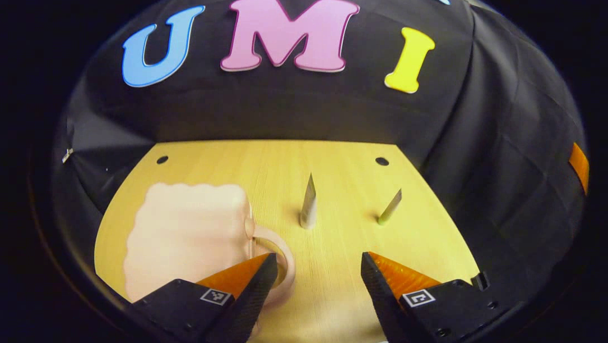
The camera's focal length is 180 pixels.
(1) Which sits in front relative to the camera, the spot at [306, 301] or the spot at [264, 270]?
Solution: The spot at [264, 270] is closest.
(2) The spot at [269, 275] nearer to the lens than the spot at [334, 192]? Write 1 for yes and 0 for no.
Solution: 1
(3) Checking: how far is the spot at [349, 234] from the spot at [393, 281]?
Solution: Close to 0.329 m.
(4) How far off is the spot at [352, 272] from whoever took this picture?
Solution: Looks like 0.317 m.
